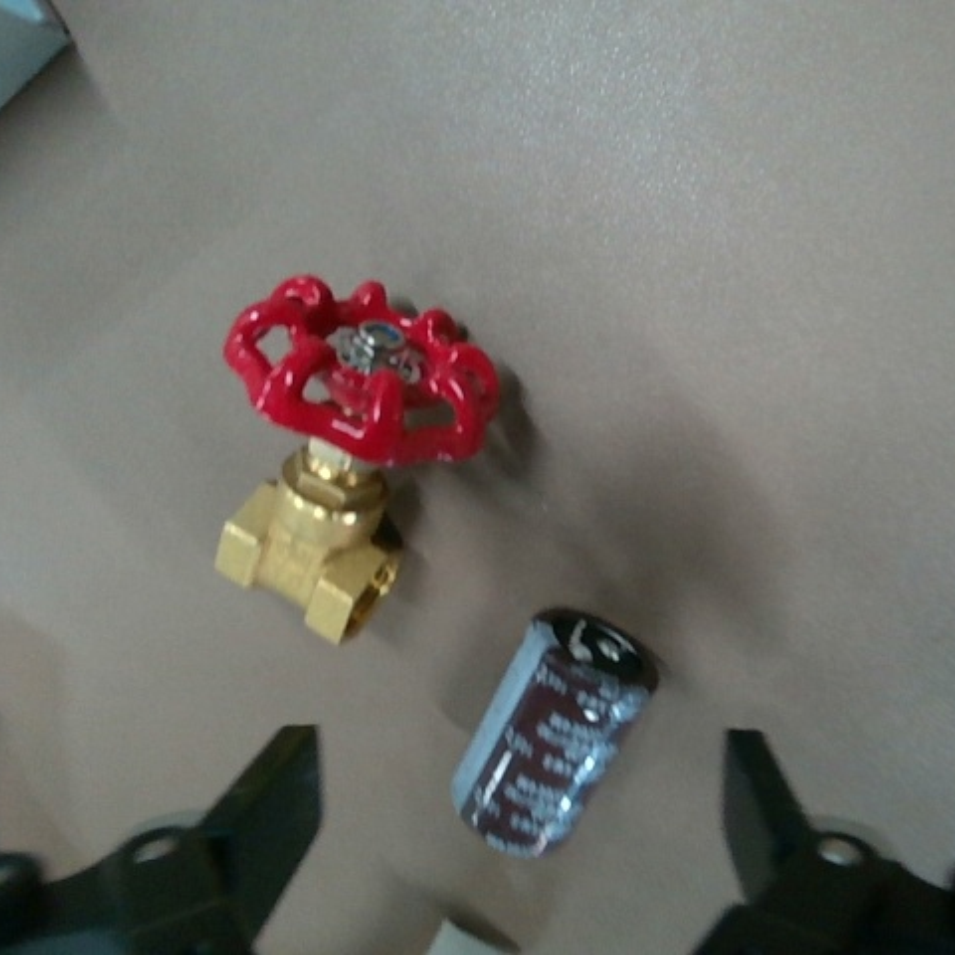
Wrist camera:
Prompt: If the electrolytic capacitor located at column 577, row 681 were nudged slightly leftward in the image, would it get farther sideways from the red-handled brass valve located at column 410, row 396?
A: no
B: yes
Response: A

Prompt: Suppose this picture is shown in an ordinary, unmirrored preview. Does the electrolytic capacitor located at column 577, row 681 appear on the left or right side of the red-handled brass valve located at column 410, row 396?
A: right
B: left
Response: A

